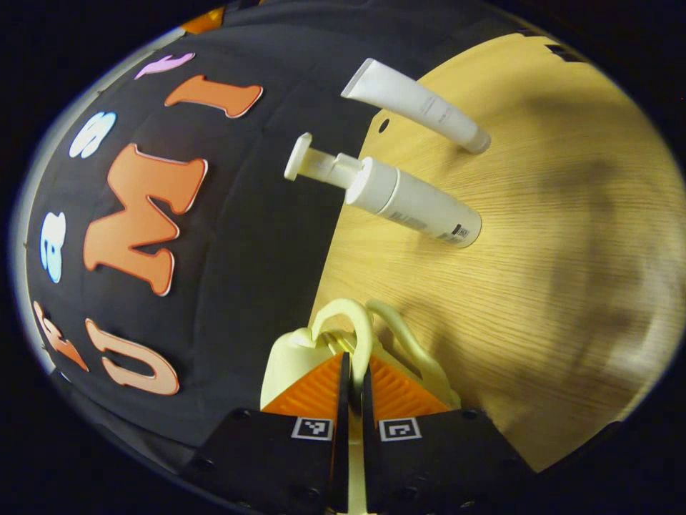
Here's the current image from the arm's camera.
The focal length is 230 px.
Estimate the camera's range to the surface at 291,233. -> 65.6 cm
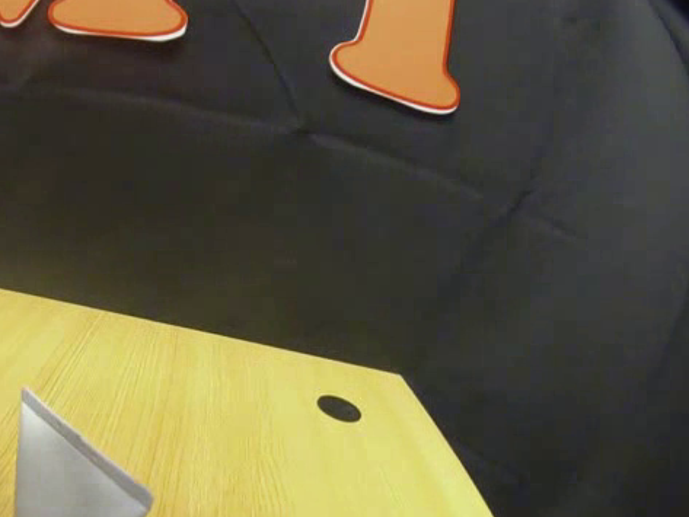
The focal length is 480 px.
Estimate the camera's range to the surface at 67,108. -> 41.5 cm
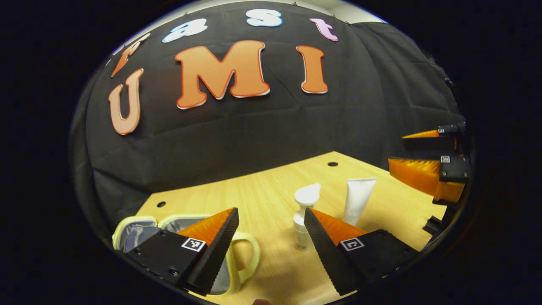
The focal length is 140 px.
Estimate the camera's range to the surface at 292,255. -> 22.7 cm
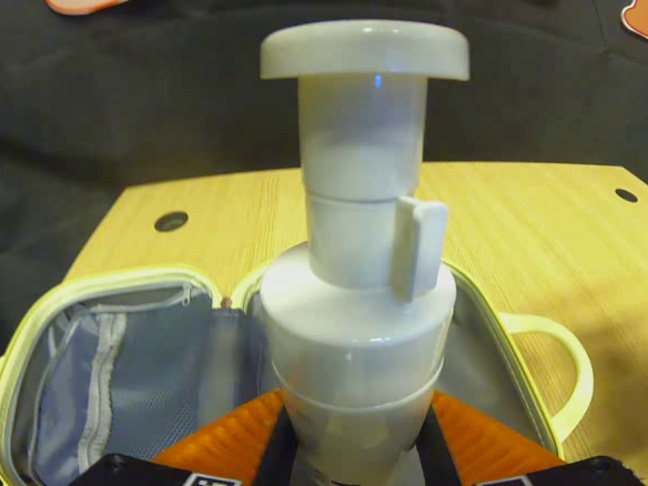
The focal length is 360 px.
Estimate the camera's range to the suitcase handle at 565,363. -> 28.6 cm
